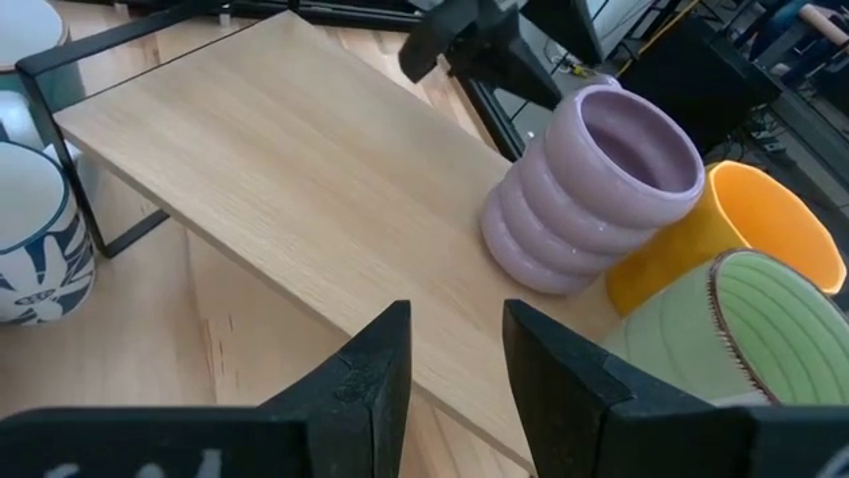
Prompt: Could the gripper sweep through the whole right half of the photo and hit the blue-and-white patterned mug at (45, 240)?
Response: no

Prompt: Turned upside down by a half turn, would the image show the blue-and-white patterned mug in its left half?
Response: no

